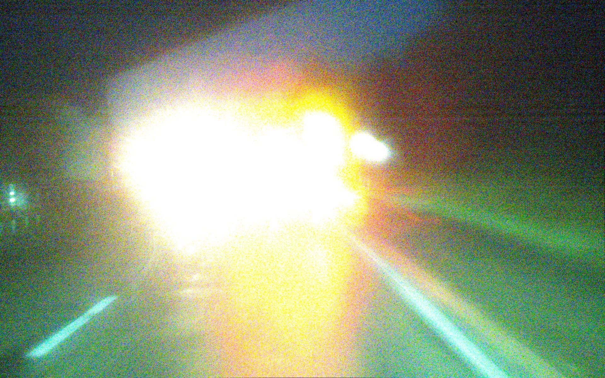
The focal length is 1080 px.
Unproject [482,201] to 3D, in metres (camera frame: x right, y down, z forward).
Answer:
(5.25, 0.45, 31.19)

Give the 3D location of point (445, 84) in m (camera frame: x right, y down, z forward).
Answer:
(7.12, -4.92, 52.99)

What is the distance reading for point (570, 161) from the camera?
2981 centimetres

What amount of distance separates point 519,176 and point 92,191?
18.4 metres

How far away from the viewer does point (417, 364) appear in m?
8.23

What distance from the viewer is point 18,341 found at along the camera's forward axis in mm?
9051

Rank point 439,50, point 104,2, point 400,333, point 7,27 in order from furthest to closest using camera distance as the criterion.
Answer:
point 439,50
point 7,27
point 104,2
point 400,333

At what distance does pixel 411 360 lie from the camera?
8416 mm

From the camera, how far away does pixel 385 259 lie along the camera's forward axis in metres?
16.9

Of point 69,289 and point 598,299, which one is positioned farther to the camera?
point 69,289

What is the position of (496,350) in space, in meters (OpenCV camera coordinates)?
(1.56, 1.31, 8.62)

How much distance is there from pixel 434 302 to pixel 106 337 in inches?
157

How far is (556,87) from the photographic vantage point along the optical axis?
34552 mm

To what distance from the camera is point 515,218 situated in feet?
81.0

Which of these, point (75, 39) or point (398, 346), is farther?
point (75, 39)

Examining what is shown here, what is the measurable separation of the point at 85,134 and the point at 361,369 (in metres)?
36.5

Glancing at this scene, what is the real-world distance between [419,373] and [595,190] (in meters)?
19.7

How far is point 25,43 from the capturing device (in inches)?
1433

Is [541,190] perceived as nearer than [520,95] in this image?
Yes

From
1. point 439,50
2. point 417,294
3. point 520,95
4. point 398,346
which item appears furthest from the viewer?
point 439,50

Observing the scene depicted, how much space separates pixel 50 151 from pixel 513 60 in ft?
113

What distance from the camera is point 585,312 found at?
386 inches

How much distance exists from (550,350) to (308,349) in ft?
6.83
